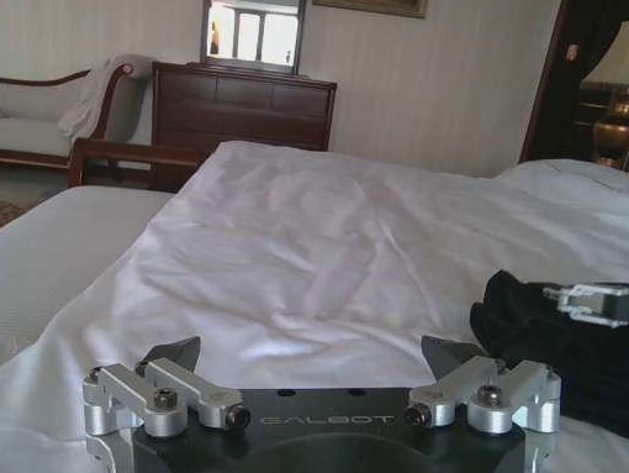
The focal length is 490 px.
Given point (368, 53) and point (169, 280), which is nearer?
point (169, 280)

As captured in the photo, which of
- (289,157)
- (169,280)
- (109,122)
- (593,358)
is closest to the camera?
(593,358)

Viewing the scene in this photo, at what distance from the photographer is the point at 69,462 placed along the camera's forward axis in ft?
0.96

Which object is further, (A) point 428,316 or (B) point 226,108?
(B) point 226,108

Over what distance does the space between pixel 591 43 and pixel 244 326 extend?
12.633 feet

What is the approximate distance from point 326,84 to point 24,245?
2399 mm

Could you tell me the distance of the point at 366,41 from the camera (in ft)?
11.47

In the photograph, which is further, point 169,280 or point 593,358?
point 169,280

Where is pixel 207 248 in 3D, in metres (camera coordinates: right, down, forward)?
(-0.151, 0.017, 0.682)

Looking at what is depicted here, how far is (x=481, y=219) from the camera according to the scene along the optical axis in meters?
1.09

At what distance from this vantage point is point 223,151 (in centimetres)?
152.9

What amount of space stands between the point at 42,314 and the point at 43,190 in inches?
102.62

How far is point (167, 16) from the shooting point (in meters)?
3.30

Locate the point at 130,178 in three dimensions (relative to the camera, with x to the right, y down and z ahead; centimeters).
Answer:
(-138.0, -43.4, 356.4)

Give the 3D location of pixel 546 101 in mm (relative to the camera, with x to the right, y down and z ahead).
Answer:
(1686, -979, 3626)

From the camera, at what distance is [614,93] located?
257.7cm

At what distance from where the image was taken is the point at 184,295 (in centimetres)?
54.1

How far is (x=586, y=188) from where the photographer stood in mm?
1434

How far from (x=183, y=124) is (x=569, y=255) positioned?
264.8 cm

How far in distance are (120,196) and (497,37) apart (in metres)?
3.12

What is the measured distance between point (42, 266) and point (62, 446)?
0.77 metres

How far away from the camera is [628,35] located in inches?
92.94

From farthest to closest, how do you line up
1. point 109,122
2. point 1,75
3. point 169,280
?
point 1,75 → point 109,122 → point 169,280
